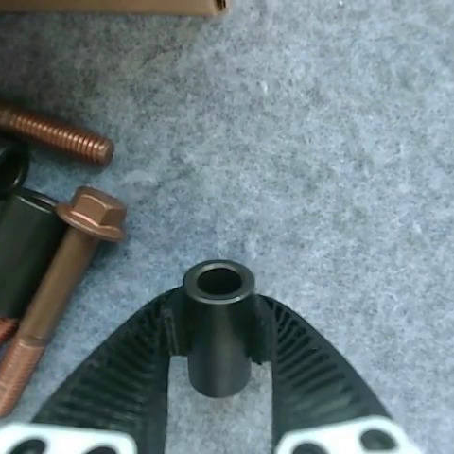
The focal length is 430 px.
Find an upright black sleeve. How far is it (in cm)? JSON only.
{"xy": [218, 332], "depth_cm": 10.6}
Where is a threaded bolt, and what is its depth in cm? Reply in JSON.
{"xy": [55, 123], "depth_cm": 12.1}
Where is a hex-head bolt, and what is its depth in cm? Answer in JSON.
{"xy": [65, 274], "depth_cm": 12.1}
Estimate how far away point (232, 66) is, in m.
0.127
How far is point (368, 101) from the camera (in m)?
0.127
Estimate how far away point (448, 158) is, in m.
0.128
